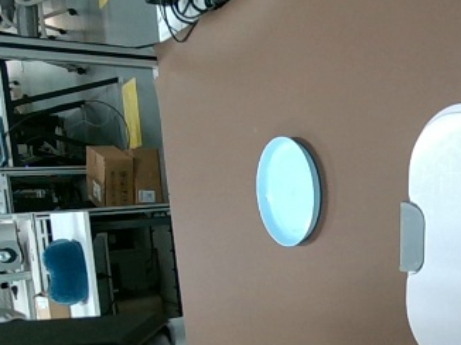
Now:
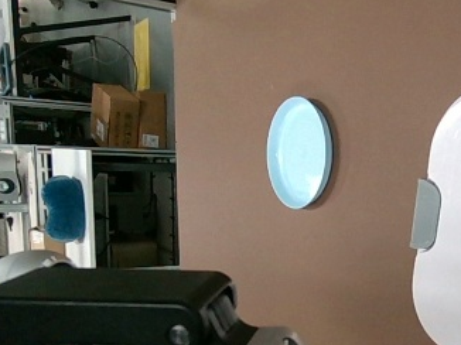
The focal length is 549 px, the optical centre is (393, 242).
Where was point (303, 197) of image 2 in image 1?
[296, 234]
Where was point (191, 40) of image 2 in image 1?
[175, 93]
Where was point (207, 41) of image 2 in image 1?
[190, 93]
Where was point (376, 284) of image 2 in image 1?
[376, 313]
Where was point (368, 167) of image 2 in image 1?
[356, 198]
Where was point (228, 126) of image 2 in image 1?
[217, 173]
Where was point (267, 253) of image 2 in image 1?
[267, 294]
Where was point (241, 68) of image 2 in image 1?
[224, 115]
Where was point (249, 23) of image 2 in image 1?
[228, 71]
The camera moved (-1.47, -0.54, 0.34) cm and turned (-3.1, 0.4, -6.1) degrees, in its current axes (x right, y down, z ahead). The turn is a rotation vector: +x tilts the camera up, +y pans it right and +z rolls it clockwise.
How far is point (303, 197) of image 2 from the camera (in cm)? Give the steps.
Same point in image 1: (296, 234)
Lens distortion: small
Corrected for the turn = (296, 234) rotated by (3.1, -0.4, 6.1) degrees = (295, 194)
Disparity in x = 295 − 303 = -8 px, too small to triangulate
Depth by eye ≈ 93.7 cm
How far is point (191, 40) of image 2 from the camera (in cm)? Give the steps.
Same point in image 1: (175, 93)
Lens distortion: small
Corrected for the turn = (175, 93) rotated by (3.1, -0.4, 6.1) degrees = (186, 37)
Disparity in x = 186 − 191 = -5 px, too small to triangulate
Depth by eye ≈ 126.8 cm
